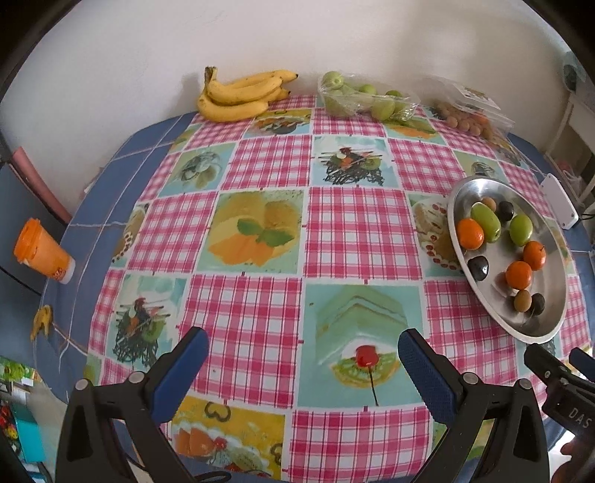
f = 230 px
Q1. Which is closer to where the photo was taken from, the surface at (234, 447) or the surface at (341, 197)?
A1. surface at (234, 447)

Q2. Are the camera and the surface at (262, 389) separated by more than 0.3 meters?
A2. Nope

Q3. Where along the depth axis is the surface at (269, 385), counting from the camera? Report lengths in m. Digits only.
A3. 0.178

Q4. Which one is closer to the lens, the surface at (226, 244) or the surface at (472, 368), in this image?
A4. surface at (472, 368)

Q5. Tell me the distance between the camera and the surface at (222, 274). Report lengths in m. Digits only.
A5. 0.234

